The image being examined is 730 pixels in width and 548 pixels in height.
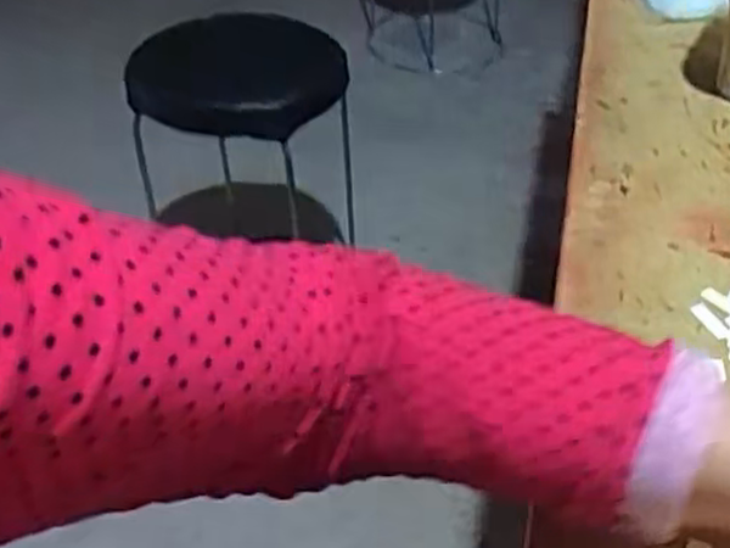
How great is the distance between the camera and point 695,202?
57.1cm

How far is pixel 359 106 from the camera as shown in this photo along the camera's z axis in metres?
1.992

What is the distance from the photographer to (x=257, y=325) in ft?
0.945

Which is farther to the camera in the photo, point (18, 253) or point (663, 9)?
point (663, 9)

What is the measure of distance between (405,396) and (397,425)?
15 mm

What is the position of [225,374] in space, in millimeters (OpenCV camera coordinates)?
(-40, 31, 282)

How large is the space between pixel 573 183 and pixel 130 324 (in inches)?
15.37

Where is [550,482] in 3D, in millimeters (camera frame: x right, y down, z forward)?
(72, 80, 331)

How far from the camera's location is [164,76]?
3.940 ft

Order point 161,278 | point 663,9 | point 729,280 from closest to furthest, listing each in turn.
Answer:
point 161,278
point 729,280
point 663,9

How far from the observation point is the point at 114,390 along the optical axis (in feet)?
0.840

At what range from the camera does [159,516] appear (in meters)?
1.196

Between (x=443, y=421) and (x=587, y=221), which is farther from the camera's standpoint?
(x=587, y=221)

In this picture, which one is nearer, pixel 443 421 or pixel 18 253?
pixel 18 253

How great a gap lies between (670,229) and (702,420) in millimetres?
274

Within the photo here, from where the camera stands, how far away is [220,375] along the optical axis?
11.05 inches

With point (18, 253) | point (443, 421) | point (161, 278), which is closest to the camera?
point (18, 253)

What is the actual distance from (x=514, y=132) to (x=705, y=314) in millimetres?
1330

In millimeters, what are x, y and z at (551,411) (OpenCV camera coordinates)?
(69, 51, 320)

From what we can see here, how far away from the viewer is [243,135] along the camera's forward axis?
1185 mm

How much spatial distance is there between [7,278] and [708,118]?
21.36 inches

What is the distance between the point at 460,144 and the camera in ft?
6.104

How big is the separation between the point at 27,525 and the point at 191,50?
39.11 inches
